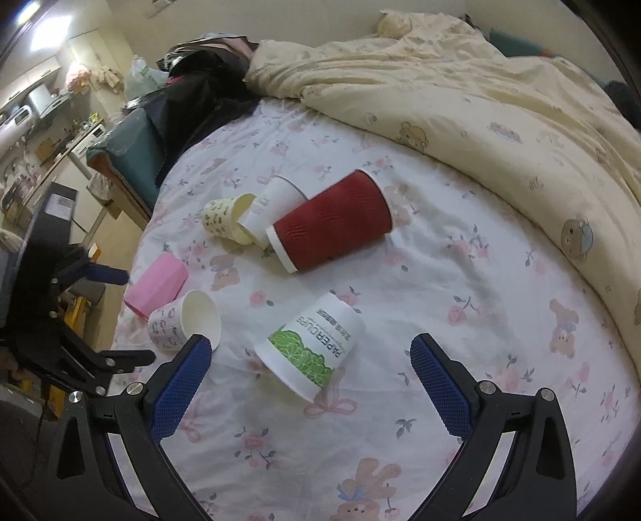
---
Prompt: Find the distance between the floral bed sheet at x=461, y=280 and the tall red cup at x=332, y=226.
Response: Somewhere around 6 inches.

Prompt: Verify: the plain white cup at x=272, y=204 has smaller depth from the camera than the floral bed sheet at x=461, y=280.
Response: No

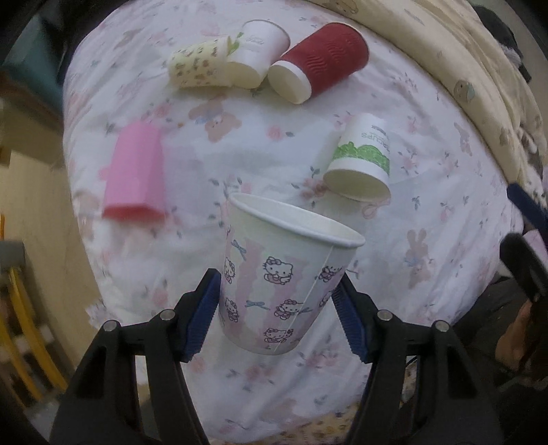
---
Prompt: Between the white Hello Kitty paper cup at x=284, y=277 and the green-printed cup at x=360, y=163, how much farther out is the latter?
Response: It's 4 inches deeper.

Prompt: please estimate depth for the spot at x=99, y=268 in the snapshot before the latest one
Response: About 7 inches.

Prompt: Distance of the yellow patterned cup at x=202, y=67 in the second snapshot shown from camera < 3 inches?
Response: No

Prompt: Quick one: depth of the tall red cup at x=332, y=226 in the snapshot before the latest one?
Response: Its depth is about 10 inches.

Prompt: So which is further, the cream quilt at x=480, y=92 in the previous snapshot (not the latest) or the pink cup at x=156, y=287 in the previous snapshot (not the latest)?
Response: The cream quilt is further away.

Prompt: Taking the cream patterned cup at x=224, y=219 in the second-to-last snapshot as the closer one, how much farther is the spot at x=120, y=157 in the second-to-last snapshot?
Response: Close to 3 inches.

